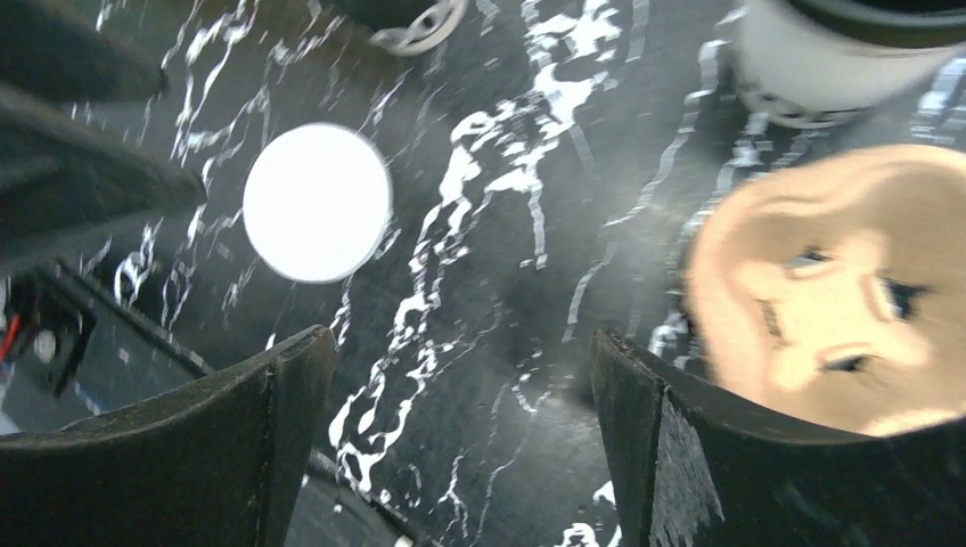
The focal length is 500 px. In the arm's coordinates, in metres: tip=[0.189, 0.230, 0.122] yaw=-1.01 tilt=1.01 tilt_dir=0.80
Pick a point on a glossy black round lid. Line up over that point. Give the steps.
Glossy black round lid: at (940, 31)
Going straight down, the gripper lands at: (542, 330)
Gap right in the image ≈ 0.122 m
Gap up in the image ≈ 0.070 m
Image right, in the arm's axes = (cos(yaw), sin(yaw)) = (cos(-1.01), sin(-1.01)) = (0.532, -0.847)
Image up, in the arm's axes = (-sin(yaw), cos(yaw)) = (0.847, 0.532)
Move = gap right · image right + gap up · image up = 0.122 · (0.532, -0.847) + 0.070 · (0.847, 0.532) = (0.124, -0.066) m
Goal = tip + move = (0.189, 0.230) + (0.124, -0.066) = (0.313, 0.164) m
Distance to move = √(0.124² + (-0.066)²) = 0.140 m
Already lined up (within 0.02 m)? 0.140 ≥ 0.02, so no
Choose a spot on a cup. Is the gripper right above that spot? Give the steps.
Cup: at (829, 54)
Going straight down, the gripper lands at: (542, 330)
Gap right in the image ≈ 0.108 m
Gap up in the image ≈ 0.080 m
Image right, in the arm's axes = (cos(yaw), sin(yaw)) = (cos(-1.01), sin(-1.01)) = (0.532, -0.847)
Image up, in the arm's axes = (-sin(yaw), cos(yaw)) = (0.847, 0.532)
Move = gap right · image right + gap up · image up = 0.108 · (0.532, -0.847) + 0.080 · (0.847, 0.532) = (0.125, -0.049) m
Goal = tip + move = (0.189, 0.230) + (0.125, -0.049) = (0.314, 0.181) m
Distance to move = √(0.125² + (-0.049)²) = 0.134 m
Lined up (within 0.02 m)? 0.134 ≥ 0.02, so no
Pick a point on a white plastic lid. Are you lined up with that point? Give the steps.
White plastic lid: at (317, 202)
Going straight down, the gripper lands at: (542, 330)
Gap right in the image ≈ -0.125 m
Gap up in the image ≈ 0.074 m
Image right, in the arm's axes = (cos(yaw), sin(yaw)) = (cos(-1.01), sin(-1.01)) = (0.532, -0.847)
Image up, in the arm's axes = (-sin(yaw), cos(yaw)) = (0.847, 0.532)
Move = gap right · image right + gap up · image up = -0.125 · (0.532, -0.847) + 0.074 · (0.847, 0.532) = (-0.004, 0.145) m
Goal = tip + move = (0.189, 0.230) + (-0.004, 0.145) = (0.185, 0.375) m
Distance to move = √((-0.004)² + 0.145²) = 0.145 m
Lined up (within 0.02 m)? 0.145 ≥ 0.02, so no
